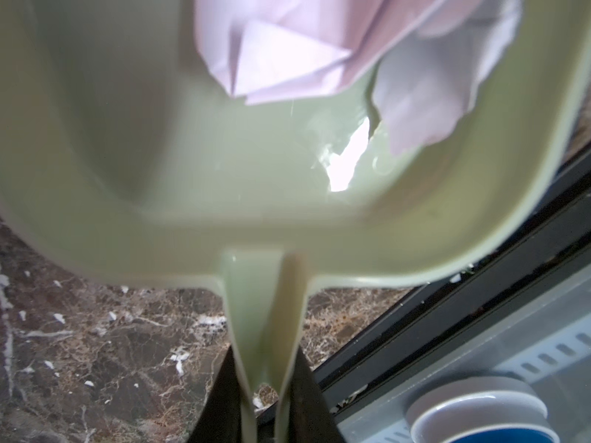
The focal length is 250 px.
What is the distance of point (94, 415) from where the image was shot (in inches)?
7.87

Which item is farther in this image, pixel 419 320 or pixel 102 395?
pixel 102 395

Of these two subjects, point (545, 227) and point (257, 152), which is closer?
point (257, 152)

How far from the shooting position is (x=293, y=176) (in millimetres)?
81

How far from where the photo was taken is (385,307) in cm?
15.6

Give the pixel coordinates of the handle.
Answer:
[265, 306]

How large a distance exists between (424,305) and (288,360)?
11.3 cm

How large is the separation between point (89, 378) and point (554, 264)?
1.004ft

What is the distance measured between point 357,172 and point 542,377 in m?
0.21

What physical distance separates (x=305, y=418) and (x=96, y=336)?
0.533 ft

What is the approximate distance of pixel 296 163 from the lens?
80 millimetres

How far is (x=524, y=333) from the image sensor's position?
16.9cm

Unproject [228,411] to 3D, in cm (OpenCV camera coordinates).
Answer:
(-1.8, 4.8, 6.6)

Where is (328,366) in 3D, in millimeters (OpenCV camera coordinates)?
(21, 94, 181)

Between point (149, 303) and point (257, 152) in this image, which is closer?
point (257, 152)

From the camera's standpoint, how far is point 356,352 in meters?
0.17

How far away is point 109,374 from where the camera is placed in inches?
6.78

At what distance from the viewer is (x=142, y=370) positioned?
0.17 metres
